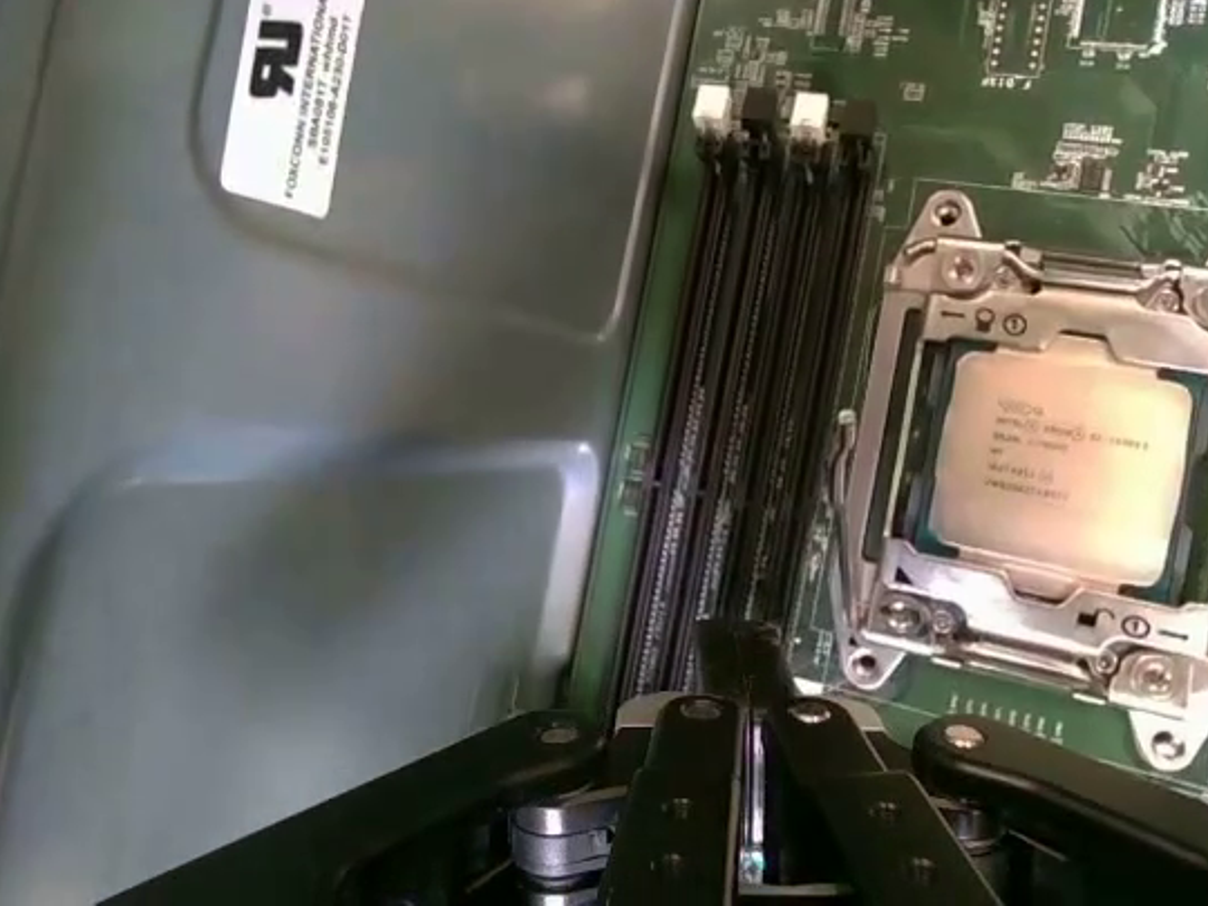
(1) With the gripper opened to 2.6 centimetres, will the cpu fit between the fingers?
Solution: no
